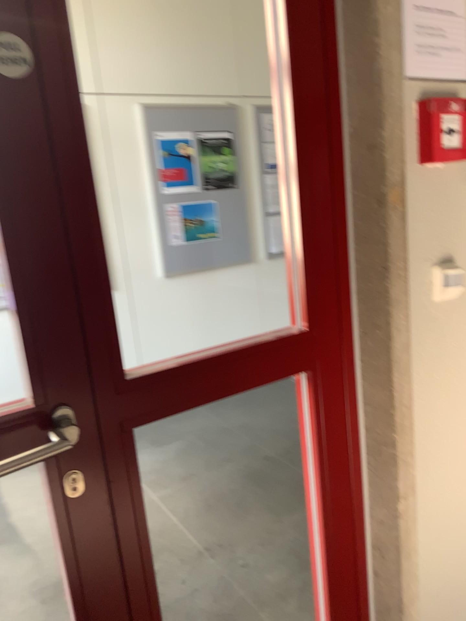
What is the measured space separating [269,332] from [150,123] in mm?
2969

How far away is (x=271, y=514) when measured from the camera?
7.48ft

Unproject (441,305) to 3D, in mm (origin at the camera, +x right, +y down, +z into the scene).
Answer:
(497, -7, 1230)

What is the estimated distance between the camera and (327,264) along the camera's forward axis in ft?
3.62

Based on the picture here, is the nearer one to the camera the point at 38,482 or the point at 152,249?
the point at 38,482

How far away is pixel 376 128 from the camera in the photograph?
1031 mm

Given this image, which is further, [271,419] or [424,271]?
[271,419]

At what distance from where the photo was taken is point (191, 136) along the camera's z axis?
3.79 metres

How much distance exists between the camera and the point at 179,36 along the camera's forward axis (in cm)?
367

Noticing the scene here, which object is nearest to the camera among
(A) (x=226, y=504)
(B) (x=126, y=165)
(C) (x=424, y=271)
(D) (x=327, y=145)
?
(D) (x=327, y=145)

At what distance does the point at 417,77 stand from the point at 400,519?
3.30ft

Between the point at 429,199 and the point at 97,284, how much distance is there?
778 millimetres

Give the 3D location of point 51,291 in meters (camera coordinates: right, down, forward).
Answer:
(-0.28, -0.03, 0.79)

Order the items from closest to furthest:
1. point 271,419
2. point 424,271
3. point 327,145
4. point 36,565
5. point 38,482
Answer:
1. point 327,145
2. point 424,271
3. point 36,565
4. point 38,482
5. point 271,419

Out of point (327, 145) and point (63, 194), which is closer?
point (63, 194)

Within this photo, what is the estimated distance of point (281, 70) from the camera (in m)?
1.01

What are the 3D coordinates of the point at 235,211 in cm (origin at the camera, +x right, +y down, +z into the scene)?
(1, -78, 409)

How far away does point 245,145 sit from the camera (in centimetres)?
407

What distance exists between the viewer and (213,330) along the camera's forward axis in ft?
13.5

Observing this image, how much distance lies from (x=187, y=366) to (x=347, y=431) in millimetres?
472

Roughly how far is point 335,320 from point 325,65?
1.72ft

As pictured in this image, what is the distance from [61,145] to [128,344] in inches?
122

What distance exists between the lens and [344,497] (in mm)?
1226
